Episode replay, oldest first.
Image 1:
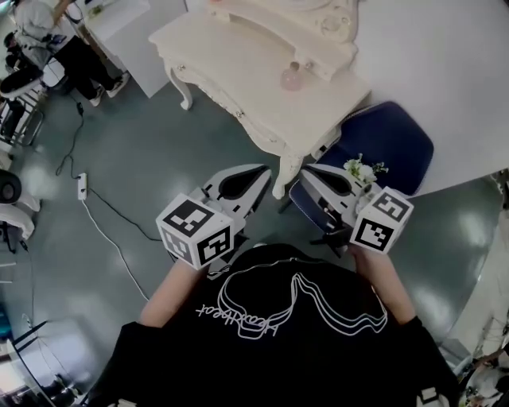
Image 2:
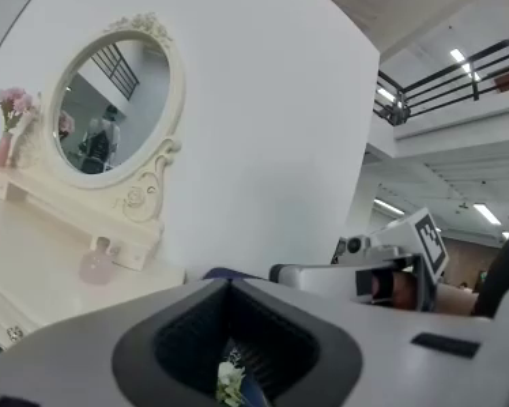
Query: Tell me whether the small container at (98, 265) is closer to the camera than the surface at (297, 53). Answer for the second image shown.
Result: yes
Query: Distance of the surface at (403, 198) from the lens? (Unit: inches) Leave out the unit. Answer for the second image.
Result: 189.3
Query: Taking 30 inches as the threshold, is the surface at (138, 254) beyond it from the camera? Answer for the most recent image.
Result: no
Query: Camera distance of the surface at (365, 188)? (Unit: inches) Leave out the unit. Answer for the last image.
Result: 172.8
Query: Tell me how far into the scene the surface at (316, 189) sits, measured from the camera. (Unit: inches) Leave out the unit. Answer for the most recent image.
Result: 32.1
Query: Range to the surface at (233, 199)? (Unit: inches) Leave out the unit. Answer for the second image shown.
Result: 28.9
